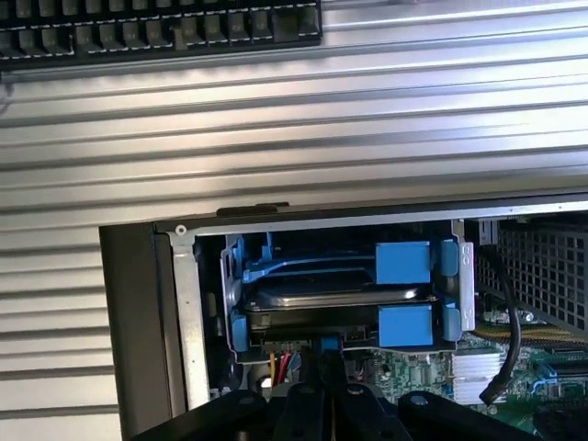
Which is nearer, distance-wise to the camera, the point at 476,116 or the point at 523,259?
the point at 523,259

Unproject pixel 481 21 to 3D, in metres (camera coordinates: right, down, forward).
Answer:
(0.169, -0.183, 0.321)

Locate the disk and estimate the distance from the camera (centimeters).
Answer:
(343,296), 18.7 centimeters

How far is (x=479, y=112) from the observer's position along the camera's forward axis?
1.075ft

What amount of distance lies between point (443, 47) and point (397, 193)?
0.138 m

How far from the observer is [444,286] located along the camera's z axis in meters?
0.186

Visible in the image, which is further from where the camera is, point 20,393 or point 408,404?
point 20,393

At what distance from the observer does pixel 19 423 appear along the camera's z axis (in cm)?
36.0

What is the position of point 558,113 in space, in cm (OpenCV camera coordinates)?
(24.1, -10.1, 32.6)

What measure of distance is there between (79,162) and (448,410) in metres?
0.363

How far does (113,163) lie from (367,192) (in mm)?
241

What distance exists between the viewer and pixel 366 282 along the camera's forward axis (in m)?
0.195

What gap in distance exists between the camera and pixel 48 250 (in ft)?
1.140

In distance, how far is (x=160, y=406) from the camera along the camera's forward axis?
0.171 metres

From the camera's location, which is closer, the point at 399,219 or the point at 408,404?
the point at 408,404

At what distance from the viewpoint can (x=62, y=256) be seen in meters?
0.348

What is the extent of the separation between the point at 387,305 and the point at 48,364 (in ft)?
1.160

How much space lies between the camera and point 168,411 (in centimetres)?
17.1
